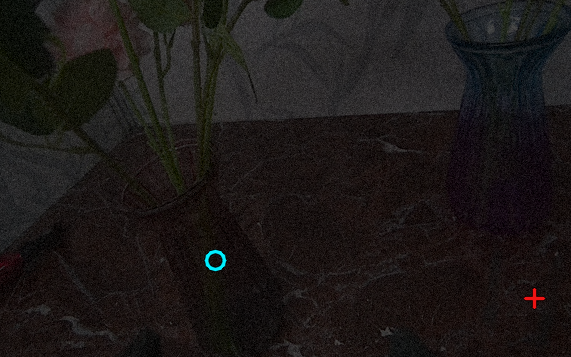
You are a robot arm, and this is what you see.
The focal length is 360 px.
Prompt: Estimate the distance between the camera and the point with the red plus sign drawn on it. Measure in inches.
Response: 14.7

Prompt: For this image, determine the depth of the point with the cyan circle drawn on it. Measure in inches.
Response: 13.0

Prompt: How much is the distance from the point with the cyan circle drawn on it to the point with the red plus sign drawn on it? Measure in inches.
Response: 12.2

